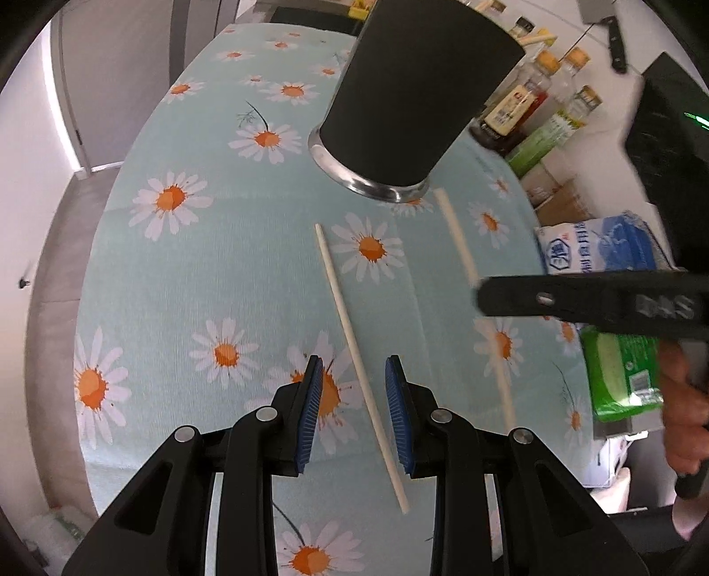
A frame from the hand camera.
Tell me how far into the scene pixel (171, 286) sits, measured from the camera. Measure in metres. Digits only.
0.133
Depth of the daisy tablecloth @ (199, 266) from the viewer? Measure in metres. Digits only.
0.143
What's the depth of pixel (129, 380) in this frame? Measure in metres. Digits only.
0.105
